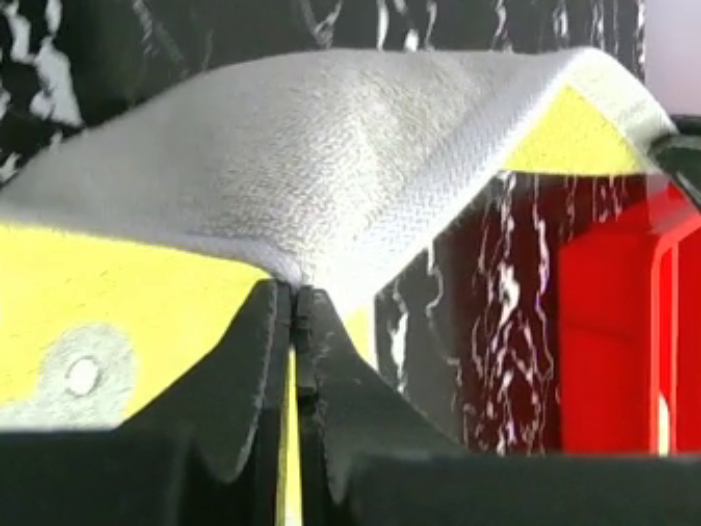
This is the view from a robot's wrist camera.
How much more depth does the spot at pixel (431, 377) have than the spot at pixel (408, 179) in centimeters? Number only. 31.1
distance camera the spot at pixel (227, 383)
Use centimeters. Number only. 9.2
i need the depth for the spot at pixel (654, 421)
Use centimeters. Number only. 58.3
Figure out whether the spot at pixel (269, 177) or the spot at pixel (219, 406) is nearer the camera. spot at pixel (219, 406)
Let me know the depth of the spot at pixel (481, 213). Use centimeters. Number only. 51.9
